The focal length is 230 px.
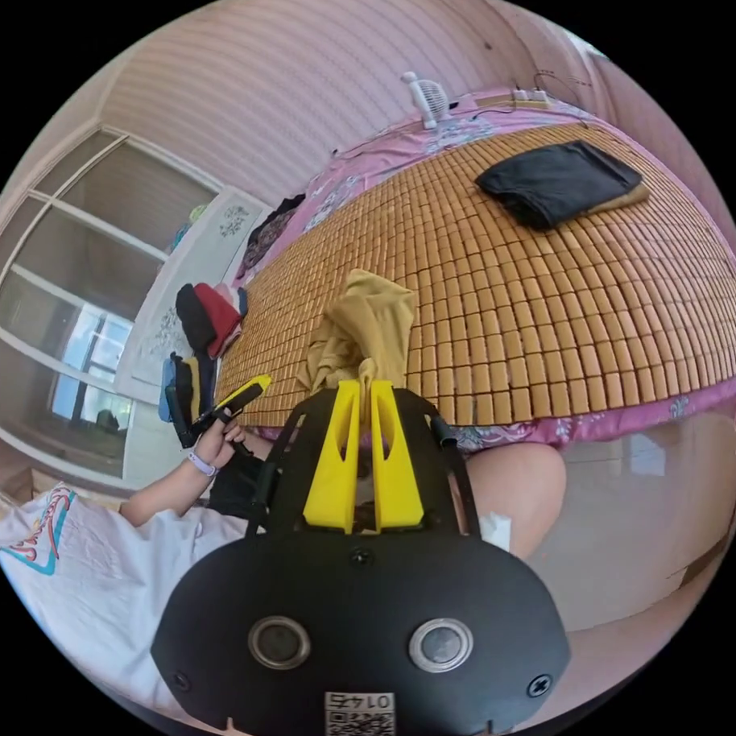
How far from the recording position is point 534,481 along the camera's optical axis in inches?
8.30

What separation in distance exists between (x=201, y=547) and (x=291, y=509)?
33.0 centimetres

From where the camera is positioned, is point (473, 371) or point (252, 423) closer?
point (473, 371)

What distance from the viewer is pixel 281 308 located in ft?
2.563

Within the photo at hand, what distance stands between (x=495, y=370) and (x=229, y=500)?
2.011ft

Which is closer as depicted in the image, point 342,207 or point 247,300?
point 342,207

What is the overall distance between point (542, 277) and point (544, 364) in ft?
0.476

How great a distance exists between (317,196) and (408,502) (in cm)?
162.3

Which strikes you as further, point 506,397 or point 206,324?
point 206,324

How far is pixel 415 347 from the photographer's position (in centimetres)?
37.8

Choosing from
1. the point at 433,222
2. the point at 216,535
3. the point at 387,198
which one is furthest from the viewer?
the point at 387,198

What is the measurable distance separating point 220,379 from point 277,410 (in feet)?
2.126

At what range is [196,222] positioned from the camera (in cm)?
131.3

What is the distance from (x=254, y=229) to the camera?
1.520m

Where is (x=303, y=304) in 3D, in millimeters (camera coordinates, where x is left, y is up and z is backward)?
(202, 201, -685)

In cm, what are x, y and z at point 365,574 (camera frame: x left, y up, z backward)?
(0.0, -4.6, -3.8)

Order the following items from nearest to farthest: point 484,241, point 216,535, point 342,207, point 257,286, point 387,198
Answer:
point 216,535 < point 484,241 < point 387,198 < point 342,207 < point 257,286

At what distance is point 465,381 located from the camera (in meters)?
0.307

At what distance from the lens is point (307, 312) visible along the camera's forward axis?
2.135 feet

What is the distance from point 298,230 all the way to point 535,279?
1.171 m

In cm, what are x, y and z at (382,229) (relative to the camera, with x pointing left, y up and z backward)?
(-4.1, 39.3, -57.8)

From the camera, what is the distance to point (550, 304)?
26.0cm

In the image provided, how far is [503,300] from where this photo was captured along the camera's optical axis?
30.7 cm
